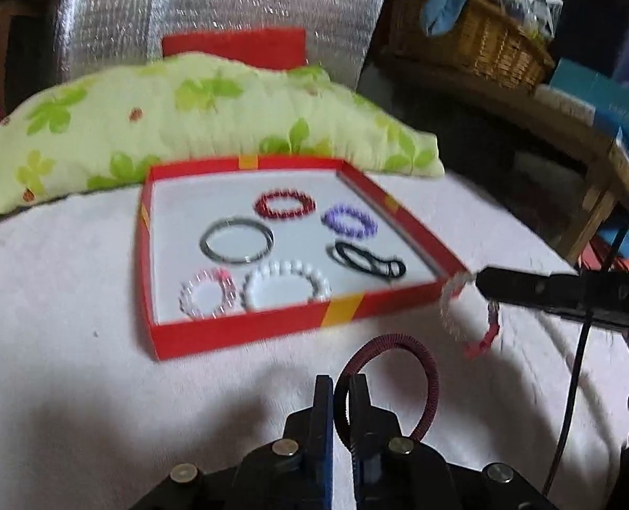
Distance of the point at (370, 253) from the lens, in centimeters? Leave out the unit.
29.9

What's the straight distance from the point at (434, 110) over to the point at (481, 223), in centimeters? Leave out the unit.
80.4

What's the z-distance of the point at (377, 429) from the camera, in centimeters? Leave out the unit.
8.0

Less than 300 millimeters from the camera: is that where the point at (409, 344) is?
yes

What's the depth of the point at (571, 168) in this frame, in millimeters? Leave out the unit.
653

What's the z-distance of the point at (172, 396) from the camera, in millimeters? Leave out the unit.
162

